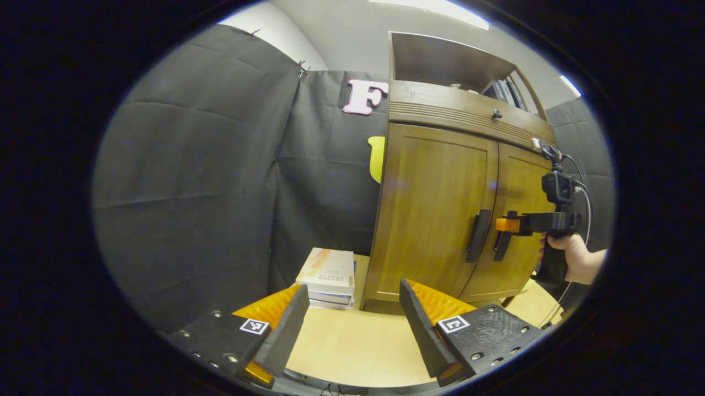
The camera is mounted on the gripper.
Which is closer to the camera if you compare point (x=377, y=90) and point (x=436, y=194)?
Point (x=436, y=194) sits closer.
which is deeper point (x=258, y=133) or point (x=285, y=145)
The farther one is point (x=285, y=145).
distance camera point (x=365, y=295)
Somewhere near 0.474 metres.
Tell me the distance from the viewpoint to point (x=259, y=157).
It's roughly 0.771 metres from the lens.
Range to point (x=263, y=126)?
It's roughly 0.761 metres from the lens.
